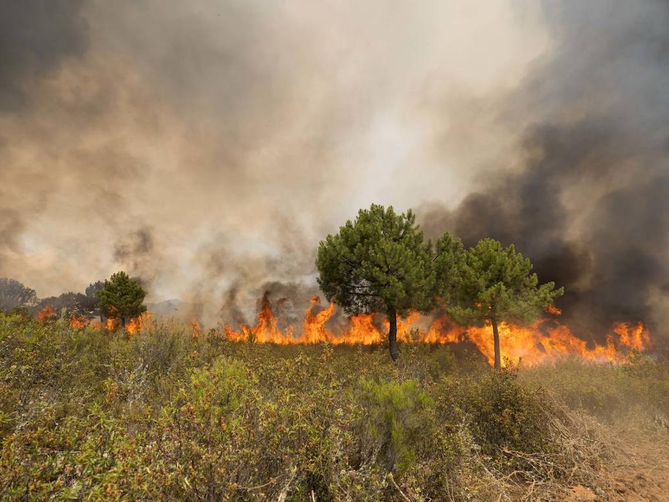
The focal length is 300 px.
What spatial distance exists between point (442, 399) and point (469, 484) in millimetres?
2925

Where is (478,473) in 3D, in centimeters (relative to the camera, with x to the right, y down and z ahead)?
(261, 401, 519)

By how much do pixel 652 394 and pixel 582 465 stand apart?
8.70 metres

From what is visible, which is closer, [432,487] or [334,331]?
[432,487]

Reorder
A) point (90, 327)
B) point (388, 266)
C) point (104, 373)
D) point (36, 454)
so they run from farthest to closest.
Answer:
1. point (388, 266)
2. point (90, 327)
3. point (104, 373)
4. point (36, 454)

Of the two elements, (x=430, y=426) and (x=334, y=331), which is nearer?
(x=430, y=426)

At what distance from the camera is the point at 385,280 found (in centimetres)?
1775

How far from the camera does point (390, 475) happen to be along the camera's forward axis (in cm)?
334

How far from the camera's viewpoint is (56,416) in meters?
5.07

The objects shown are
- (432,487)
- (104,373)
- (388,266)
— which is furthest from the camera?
(388,266)

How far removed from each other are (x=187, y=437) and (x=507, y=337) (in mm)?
26388

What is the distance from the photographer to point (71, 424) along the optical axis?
3.29 metres

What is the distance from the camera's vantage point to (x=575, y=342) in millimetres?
24537

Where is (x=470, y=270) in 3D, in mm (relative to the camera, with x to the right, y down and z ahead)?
(8597, 1264, 18103)

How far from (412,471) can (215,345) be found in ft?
36.8

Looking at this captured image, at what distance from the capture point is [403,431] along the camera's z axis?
4611mm

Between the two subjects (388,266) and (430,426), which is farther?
(388,266)

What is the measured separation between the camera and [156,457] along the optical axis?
9.76 feet

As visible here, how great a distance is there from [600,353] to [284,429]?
1227 inches

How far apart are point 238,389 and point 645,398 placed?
579 inches

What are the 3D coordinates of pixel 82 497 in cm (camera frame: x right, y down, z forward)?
(-206, 205, 268)

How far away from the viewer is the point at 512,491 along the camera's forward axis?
5411 mm

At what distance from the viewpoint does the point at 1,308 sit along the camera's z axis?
1923 centimetres
